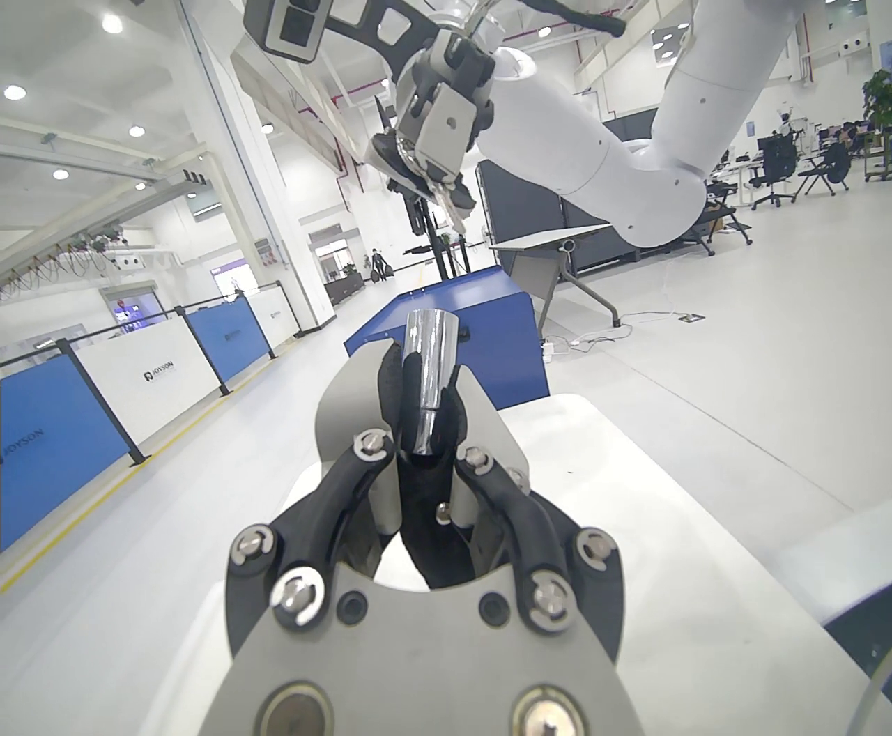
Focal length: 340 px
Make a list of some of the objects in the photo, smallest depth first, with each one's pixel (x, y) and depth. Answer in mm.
1. white folding table: [712, 644], 240 mm
2. blue metal cabinet: [501, 346], 689 mm
3. white folding table: [539, 260], 2521 mm
4. white barrier panel: [149, 376], 3194 mm
5. blue barrier panel: [229, 333], 4569 mm
6. white barrier panel: [276, 320], 5856 mm

